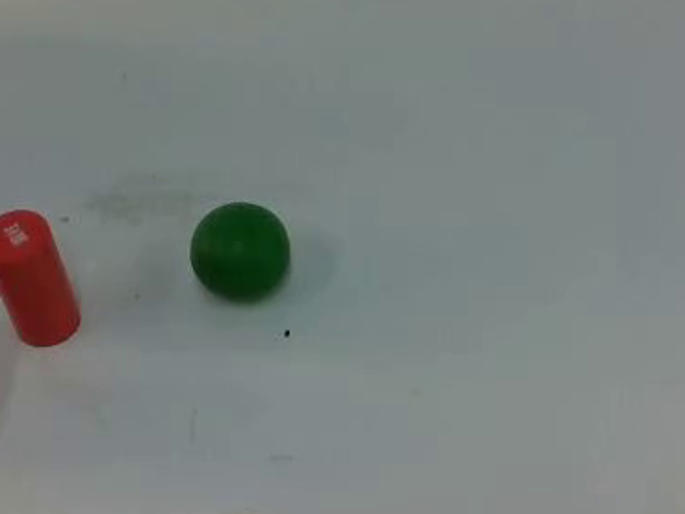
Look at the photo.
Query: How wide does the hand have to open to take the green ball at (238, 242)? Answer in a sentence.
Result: I'd put it at 4.2 centimetres.
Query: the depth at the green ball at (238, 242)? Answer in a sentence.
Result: The depth is 48.6 centimetres.
